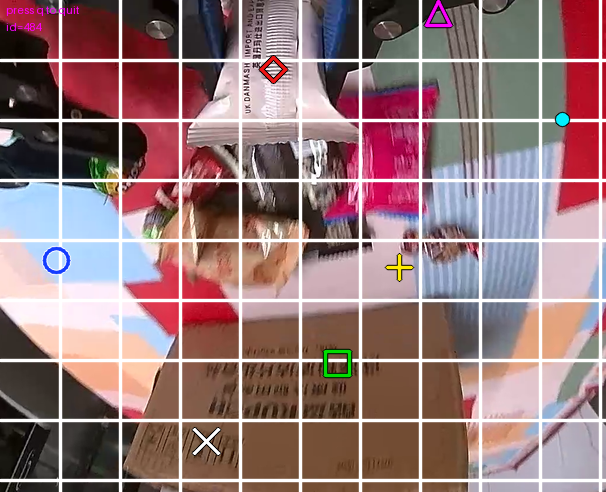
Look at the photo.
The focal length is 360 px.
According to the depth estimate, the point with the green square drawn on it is 24.6 cm from the camera.
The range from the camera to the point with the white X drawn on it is 21.9 cm.
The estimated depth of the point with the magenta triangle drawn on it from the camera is 13.4 cm.
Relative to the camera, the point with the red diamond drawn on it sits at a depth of 8.8 cm.
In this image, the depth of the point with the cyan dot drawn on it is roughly 16.0 cm.
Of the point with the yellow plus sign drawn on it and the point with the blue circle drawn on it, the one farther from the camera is the point with the blue circle drawn on it.
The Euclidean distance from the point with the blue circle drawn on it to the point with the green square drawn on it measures 27.1 cm.
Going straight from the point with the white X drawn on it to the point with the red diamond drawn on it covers 23.3 cm.
